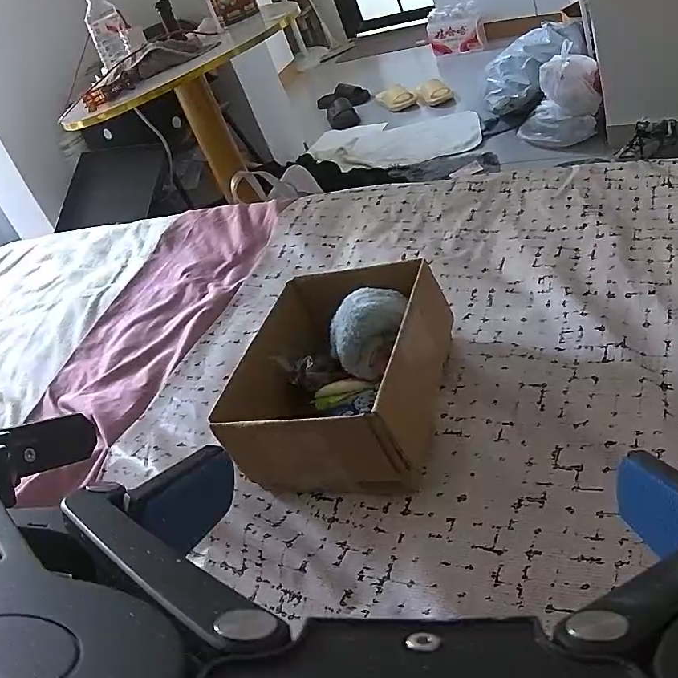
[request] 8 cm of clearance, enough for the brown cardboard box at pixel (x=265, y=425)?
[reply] no
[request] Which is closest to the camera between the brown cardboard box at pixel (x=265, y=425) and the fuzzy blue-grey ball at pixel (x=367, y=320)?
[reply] the brown cardboard box
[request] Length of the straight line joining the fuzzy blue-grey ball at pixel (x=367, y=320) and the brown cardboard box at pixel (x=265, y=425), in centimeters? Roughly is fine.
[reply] 14 cm
